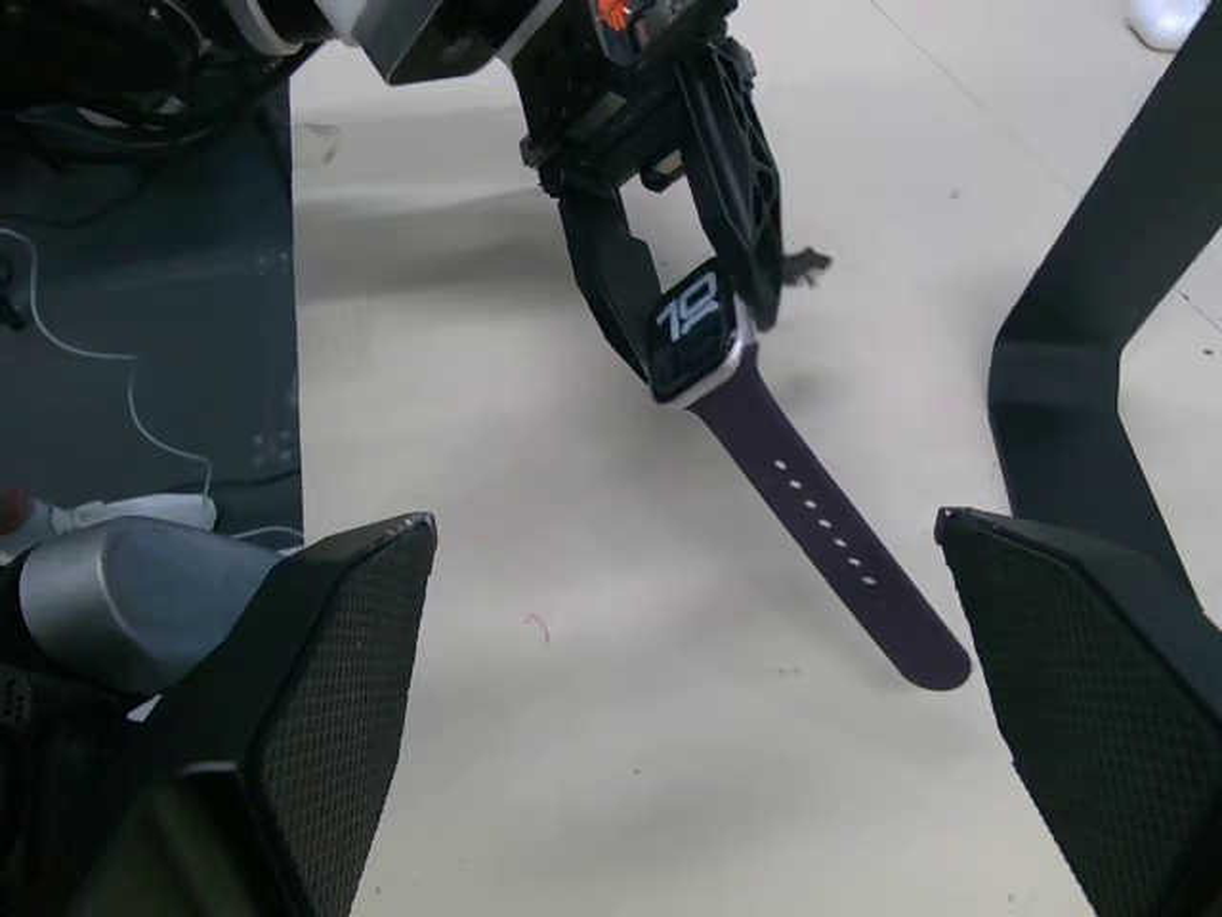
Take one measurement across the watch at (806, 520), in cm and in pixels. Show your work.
True size ≈ 12.2 cm
Opposite edges: (664, 296), (907, 678)
Size in the image = √((907 − 664)² + (678 − 296)²) = 453 px
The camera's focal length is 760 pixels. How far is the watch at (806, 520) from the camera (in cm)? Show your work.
Distance = focal length × true size ÷ size in the image = 760 × 12.2 ÷ 453 = 20.5 cm
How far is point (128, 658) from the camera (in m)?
0.33
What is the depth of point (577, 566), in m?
0.25
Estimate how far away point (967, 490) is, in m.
0.28
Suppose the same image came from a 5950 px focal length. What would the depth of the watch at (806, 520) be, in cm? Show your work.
Distance = focal length × true size ÷ size in the image = 5950 × 12.2 ÷ 453 = 160.2 cm
